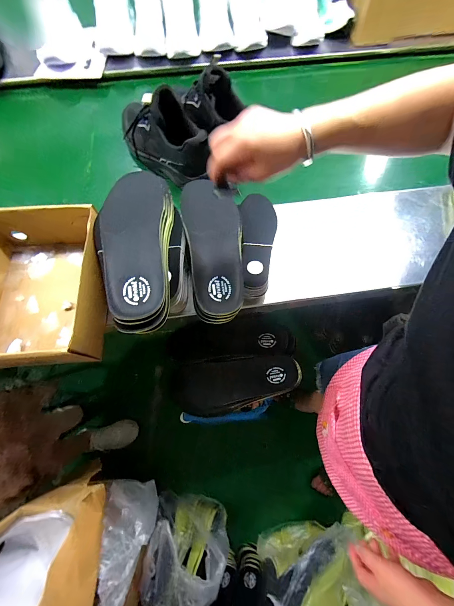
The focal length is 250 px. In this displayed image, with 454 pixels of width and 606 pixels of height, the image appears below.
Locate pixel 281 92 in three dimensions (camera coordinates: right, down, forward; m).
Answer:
(0.202, -0.780, 0.936)

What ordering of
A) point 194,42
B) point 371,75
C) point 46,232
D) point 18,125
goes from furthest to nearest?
point 371,75
point 194,42
point 18,125
point 46,232

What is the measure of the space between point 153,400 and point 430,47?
5.654 feet

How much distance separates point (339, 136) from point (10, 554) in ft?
3.613

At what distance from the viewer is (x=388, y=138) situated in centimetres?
27.8

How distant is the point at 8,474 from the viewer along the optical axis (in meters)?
0.627

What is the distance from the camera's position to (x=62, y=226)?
493mm

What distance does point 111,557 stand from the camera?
1.812 ft

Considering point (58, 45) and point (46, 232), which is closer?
point (46, 232)

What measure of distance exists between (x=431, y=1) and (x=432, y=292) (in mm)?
1226

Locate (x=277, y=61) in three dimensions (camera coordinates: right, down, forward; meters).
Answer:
(0.162, -0.771, 0.809)

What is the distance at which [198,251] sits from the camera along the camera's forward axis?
42.3 centimetres

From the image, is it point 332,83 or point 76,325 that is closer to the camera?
point 76,325

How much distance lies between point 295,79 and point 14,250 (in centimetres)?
102.3

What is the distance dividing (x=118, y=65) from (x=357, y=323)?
1.216 meters

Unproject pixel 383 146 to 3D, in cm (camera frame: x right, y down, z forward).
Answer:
(17.8, -17.8, 28.7)

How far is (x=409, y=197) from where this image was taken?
58.0cm

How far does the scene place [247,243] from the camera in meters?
0.466

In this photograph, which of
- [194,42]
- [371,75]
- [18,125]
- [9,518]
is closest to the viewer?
[9,518]

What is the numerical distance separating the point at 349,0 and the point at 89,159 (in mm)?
991

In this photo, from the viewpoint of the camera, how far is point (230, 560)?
80.5 cm

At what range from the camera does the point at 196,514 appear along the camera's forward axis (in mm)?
833
